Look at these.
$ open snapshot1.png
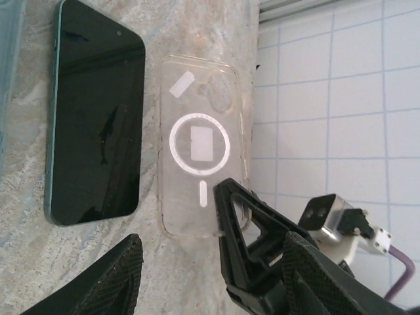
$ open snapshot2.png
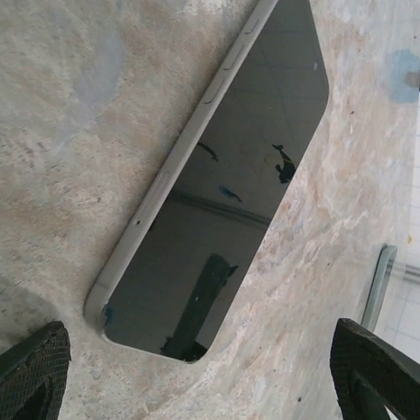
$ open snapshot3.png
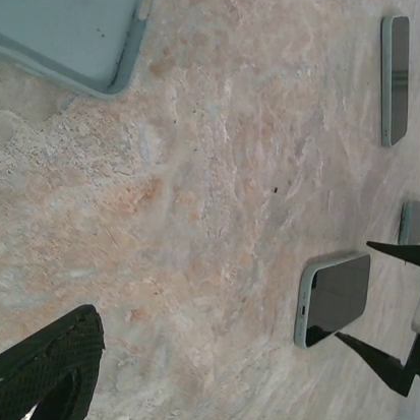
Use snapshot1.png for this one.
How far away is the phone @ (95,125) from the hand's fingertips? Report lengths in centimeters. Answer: 12.8
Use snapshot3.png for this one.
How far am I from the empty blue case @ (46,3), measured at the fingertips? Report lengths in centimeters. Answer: 14.0
